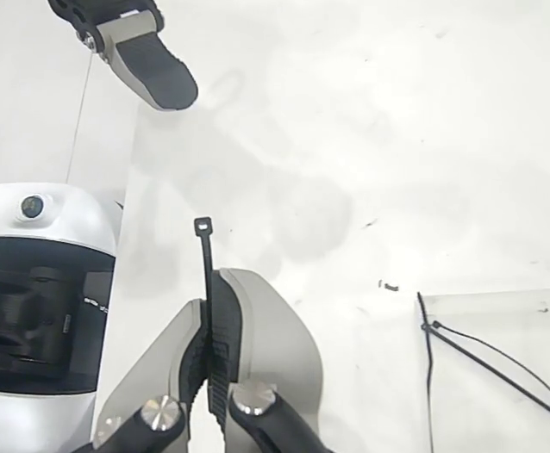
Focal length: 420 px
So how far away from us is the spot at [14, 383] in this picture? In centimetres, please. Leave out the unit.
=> 65.2
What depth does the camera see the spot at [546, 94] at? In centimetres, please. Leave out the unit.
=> 29.0
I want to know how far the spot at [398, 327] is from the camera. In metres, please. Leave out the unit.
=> 0.256
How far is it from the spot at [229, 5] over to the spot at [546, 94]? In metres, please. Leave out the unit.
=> 0.242
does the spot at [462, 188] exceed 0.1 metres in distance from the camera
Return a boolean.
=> true
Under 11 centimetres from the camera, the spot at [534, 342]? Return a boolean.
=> false
